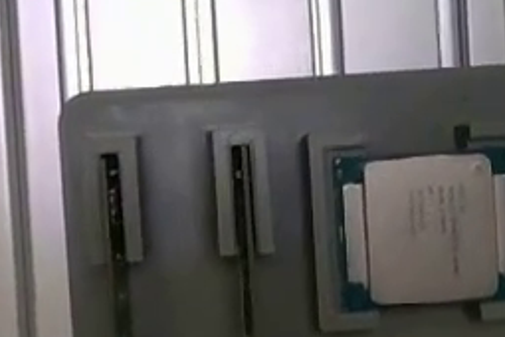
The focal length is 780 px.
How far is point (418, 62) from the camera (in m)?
0.244
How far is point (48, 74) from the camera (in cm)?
24.5
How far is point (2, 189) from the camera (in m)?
0.246
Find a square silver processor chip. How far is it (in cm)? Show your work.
Location: (430, 205)
Edges: (427, 158), (436, 302)
Size in the image = sqrt((436 - 427)**2 + (302 - 158)**2) = 144 px
Physical size ~ 4.2 cm
Distance from the camera = focal length * physical size / size in the image = 780 * 4.2 / 144 = 22.8 cm
